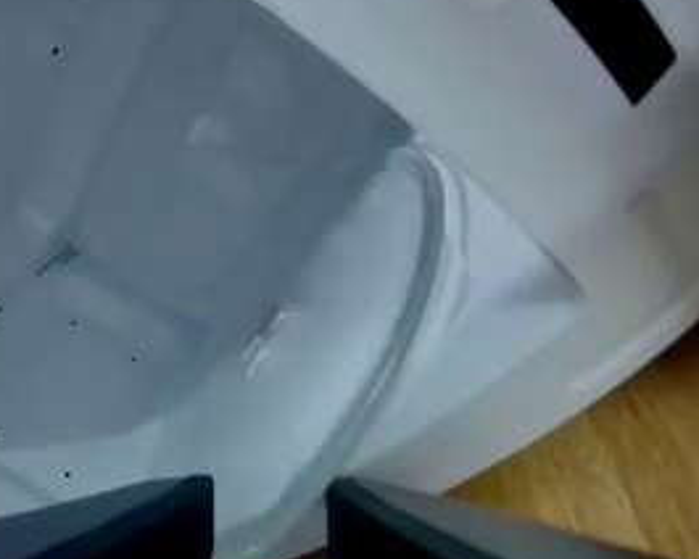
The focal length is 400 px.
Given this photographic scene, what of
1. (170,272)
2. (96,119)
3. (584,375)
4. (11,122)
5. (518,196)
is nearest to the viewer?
(518,196)

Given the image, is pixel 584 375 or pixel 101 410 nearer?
pixel 584 375

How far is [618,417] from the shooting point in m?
0.096

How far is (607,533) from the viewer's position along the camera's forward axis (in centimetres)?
8.0

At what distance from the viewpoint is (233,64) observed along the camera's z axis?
252 millimetres

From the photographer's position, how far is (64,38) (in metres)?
0.161

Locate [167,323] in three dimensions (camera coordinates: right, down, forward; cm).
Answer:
(-17.3, 4.2, 35.3)

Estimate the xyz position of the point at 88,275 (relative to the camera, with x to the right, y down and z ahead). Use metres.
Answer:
(-0.240, -0.005, 0.319)

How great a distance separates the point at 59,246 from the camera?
301 mm

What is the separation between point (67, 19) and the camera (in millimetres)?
153

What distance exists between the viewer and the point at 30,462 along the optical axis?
18.9 centimetres

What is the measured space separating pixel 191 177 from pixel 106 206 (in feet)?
0.279

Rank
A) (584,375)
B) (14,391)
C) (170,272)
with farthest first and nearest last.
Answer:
(170,272), (14,391), (584,375)

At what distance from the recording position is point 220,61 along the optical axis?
250 mm

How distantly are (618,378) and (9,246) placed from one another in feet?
1.114

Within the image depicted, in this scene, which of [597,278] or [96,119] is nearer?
[597,278]

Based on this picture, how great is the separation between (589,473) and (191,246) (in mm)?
318

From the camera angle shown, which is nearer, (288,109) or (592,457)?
(592,457)

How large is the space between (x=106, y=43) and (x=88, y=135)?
8.0 cm

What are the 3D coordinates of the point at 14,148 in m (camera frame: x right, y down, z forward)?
(-0.195, -0.081, 0.179)

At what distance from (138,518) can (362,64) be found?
0.283 feet

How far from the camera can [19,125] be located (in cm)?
17.1

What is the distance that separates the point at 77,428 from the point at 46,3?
0.880 feet
